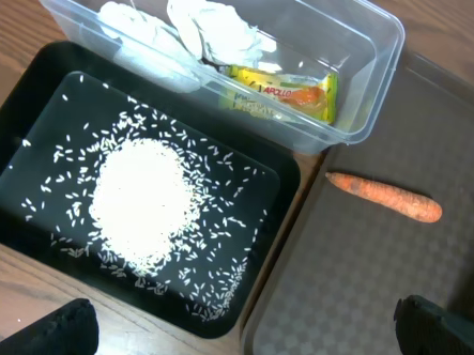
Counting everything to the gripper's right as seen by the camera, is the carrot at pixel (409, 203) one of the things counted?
yes
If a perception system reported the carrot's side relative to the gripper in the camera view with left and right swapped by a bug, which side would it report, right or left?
left
